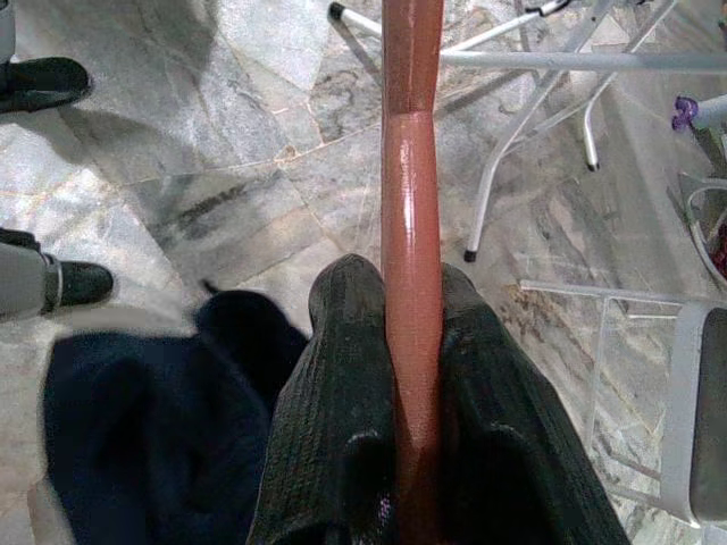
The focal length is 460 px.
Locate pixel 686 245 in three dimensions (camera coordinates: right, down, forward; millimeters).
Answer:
(933, -60, 1324)

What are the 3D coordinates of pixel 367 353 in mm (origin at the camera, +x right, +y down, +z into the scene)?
(1, 12, 65)

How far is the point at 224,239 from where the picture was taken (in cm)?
79.5

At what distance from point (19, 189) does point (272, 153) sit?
1.258 ft

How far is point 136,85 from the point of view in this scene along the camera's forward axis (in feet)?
2.436

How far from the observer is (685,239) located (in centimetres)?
132.2

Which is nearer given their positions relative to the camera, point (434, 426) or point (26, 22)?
point (434, 426)

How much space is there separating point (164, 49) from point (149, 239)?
1.036ft

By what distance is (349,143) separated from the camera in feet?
2.954

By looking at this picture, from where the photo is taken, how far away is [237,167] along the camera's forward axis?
0.809 metres

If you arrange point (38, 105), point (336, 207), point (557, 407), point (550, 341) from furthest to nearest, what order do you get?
point (550, 341), point (336, 207), point (38, 105), point (557, 407)

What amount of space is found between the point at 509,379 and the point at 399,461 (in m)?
0.019

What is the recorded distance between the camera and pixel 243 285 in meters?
0.805

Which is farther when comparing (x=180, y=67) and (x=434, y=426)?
(x=180, y=67)

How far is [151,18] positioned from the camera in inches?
29.73

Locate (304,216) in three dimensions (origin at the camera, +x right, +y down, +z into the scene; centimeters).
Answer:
(-10.7, -9.4, 85.9)

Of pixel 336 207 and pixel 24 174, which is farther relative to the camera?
pixel 336 207

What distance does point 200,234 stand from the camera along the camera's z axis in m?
0.778

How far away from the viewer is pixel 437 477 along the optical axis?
6.4 centimetres

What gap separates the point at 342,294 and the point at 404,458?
0.028 m

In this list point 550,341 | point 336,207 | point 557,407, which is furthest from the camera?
point 550,341

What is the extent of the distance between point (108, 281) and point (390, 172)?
73.1 cm

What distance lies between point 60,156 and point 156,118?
151mm
